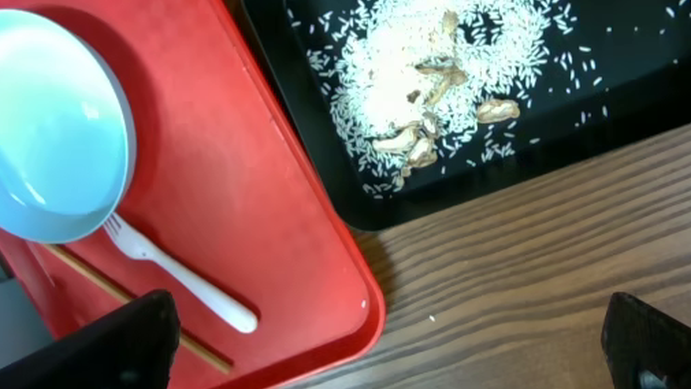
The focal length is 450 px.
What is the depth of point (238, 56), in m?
0.322
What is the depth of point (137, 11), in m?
0.330
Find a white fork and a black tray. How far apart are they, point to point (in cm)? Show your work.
White fork: pixel (137, 247), depth: about 36.4 cm
Black tray: pixel (660, 93), depth: about 27.3 cm
Gap in the image plane: about 39.3 cm
Depth gap = 36.4 - 27.3 = 9.1 cm
Distance = sqrt(gap in the image plane^2 + depth gap^2) = sqrt(39.3^2 + 9.1^2) = 40.3 cm
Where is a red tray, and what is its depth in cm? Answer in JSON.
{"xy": [227, 204], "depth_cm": 34.7}
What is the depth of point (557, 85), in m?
0.284
